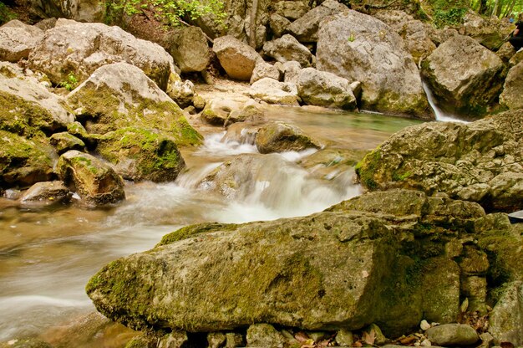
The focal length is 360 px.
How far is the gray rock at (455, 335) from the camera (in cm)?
227.3
